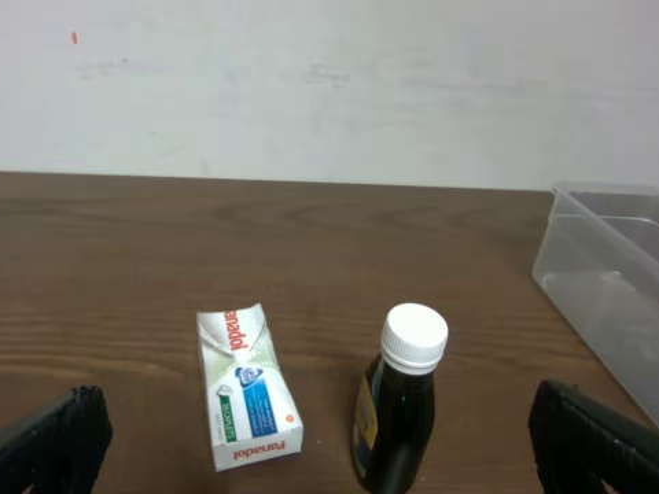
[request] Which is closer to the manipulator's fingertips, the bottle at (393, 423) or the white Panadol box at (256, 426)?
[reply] bottle
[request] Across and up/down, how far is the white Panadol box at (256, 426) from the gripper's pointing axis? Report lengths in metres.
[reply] 0.029 left / 0.126 down
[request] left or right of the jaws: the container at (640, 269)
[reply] right
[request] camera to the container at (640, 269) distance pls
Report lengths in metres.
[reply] 0.313
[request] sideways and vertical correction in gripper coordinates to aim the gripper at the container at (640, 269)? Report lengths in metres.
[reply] 0.235 right / 0.079 down
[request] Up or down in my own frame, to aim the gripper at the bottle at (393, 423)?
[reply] down
